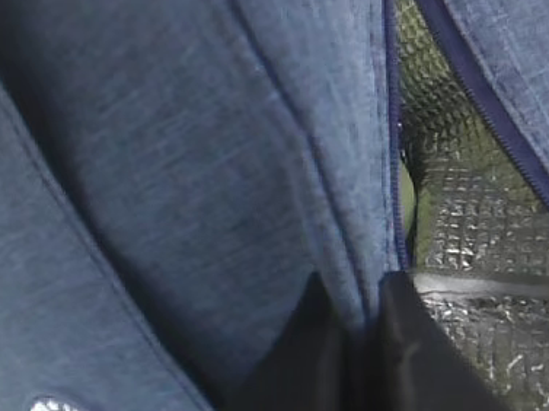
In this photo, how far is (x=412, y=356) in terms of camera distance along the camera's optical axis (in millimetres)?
89

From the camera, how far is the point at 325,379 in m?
0.085

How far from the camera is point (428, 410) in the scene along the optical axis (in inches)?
3.08

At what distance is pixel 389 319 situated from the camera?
9.8cm

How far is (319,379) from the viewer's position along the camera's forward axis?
0.085 meters

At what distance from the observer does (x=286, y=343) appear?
9.7 centimetres

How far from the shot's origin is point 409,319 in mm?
98

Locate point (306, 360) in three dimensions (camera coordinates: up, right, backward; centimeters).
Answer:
(-1.9, 0.4, -9.0)

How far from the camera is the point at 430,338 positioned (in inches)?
3.73

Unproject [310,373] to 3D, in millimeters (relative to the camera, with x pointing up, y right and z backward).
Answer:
(-20, 4, -87)

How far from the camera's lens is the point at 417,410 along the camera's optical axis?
78 millimetres
